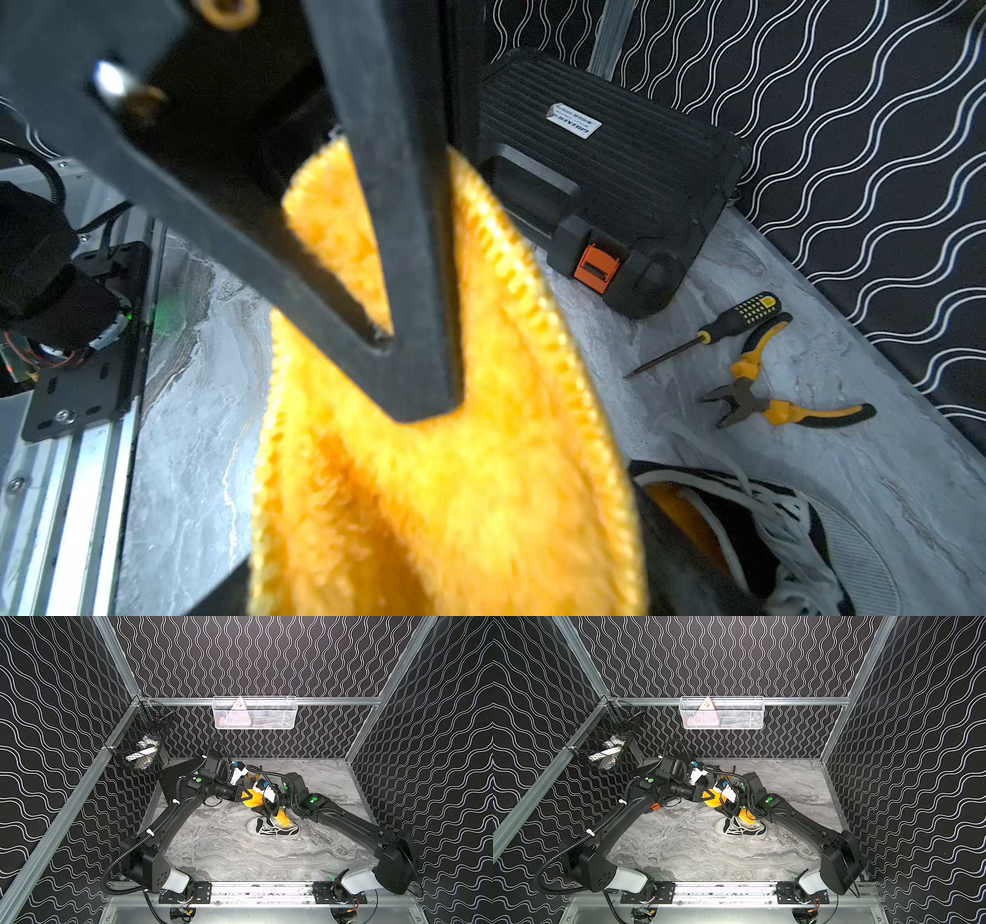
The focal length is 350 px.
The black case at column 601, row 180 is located 366 mm from the end effector's fingertips.
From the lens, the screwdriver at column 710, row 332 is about 362 mm away.
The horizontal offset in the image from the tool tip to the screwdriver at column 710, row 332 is 242 mm right.
